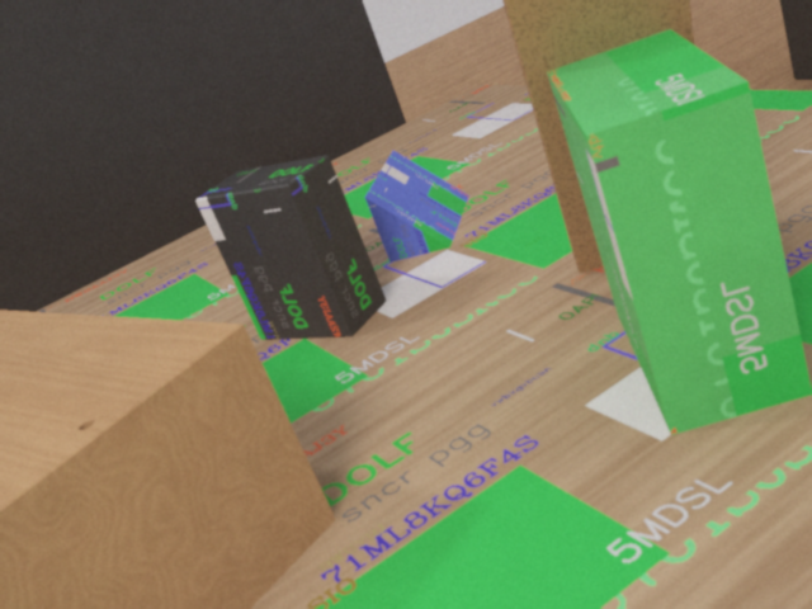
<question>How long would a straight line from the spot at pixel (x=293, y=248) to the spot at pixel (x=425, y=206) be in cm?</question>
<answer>11.2 centimetres.</answer>
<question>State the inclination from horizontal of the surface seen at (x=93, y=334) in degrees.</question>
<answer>0 deg.</answer>
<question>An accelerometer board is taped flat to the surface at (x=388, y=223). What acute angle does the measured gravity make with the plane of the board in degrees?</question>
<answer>0 deg.</answer>
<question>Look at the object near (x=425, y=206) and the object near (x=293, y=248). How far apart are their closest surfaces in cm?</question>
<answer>4.3 centimetres.</answer>
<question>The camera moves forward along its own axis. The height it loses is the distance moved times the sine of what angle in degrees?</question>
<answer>23 deg.</answer>
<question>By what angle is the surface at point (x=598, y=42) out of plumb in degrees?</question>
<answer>26 deg.</answer>
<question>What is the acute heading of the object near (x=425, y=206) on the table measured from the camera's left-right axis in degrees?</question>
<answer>78 deg.</answer>
